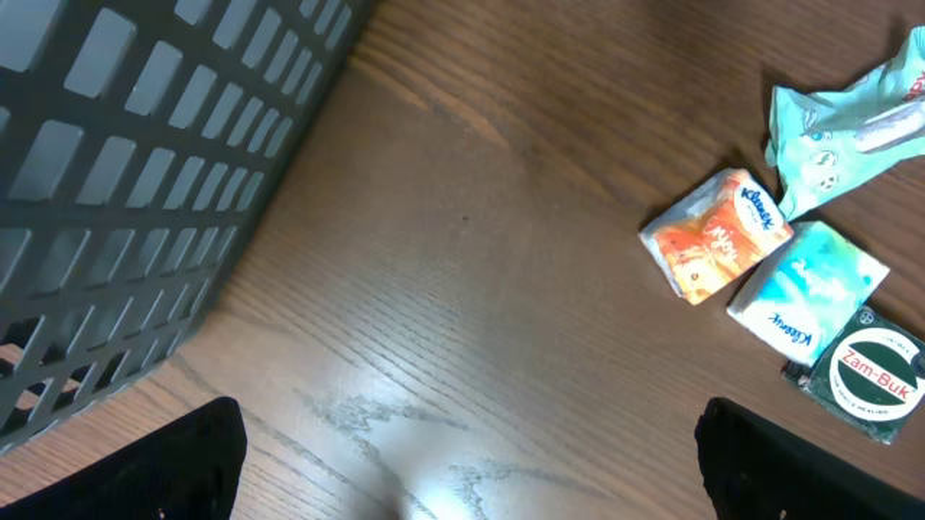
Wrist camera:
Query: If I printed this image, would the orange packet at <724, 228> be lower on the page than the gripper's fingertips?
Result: no
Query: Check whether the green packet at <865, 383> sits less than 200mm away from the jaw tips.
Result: no
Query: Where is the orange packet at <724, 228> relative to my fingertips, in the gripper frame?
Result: right by 151mm, down by 30mm and forward by 182mm
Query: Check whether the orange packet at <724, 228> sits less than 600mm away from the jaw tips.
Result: yes
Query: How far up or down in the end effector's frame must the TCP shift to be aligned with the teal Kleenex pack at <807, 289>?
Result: down by 63mm
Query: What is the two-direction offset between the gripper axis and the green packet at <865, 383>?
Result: right by 239mm and down by 115mm
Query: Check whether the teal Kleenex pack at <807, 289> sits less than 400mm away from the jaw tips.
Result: yes
